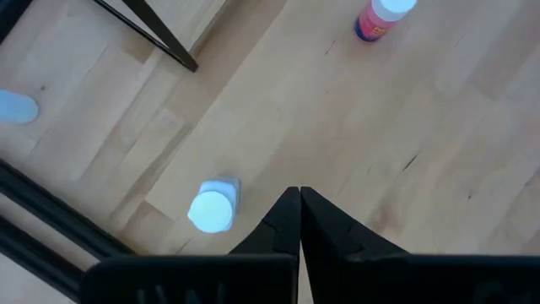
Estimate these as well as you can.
1. If the robot exchanged the positions of the small bottle @ (213, 209) and the white bottle @ (19, 111), would the small bottle @ (213, 209) appear on the right or left of the white bottle @ (19, 111)?
left
2. Where, left or right, would the white bottle @ (19, 111) be in a left-right mirrored copy of the picture?
right
3. When packing items in order from the camera's right side to its left side, would the gripper be packed before the small bottle @ (213, 209)?
yes
